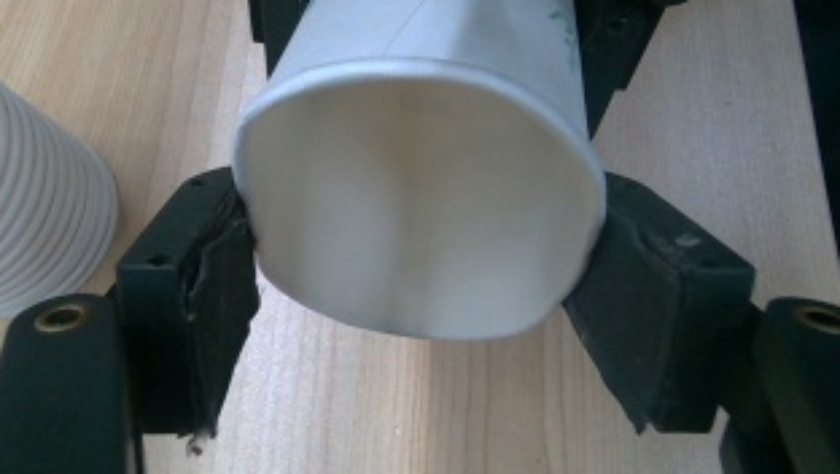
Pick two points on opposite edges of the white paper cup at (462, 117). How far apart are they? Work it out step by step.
Actual span: about 4.6 cm
Edges: (246, 117), (582, 117)
Span in the image = 582 - 246 = 336 px
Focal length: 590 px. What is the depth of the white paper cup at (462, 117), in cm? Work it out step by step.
Depth = focal length * actual span / span in the image = 590 * 4.6 / 336 = 8.1 cm
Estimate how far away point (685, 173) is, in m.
0.194
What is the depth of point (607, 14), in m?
0.101
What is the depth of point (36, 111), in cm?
18.8
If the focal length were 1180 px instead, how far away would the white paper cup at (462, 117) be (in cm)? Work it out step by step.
Depth = focal length * actual span / span in the image = 1180 * 4.6 / 336 = 16.2 cm
